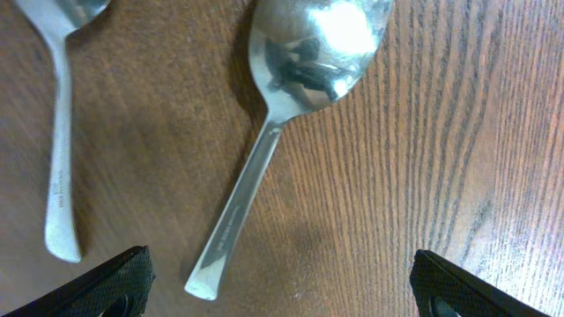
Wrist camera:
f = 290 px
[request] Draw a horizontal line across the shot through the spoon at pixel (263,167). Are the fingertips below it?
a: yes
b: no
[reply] a
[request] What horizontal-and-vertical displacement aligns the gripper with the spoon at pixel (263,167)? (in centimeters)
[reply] 0.7 centimeters left; 1.4 centimeters up
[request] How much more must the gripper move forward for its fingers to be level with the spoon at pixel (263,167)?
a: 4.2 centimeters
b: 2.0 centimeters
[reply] a
